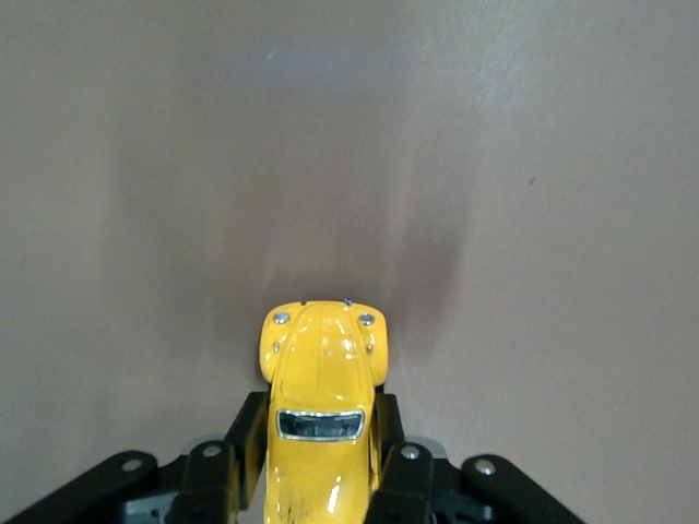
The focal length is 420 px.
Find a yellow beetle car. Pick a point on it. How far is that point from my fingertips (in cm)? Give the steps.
Where the fingertips would meet: at (324, 417), depth ≈ 16.4 cm
Yellow beetle car: at (323, 349), depth ≈ 13.7 cm
Ahead = object depth - fingertip depth = 13.7 - 16.4 = -2.7 cm
Right of the fingertips ≈ 0.2 cm
Down from the fingertips ≈ -3.2 cm
Total distance = √(ahead² + right² + down²) = √((-2.7)² + 0.2² + (-3.2)²) = 4.2 cm
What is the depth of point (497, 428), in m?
0.17
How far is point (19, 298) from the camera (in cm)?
17.0
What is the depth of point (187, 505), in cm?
8.9
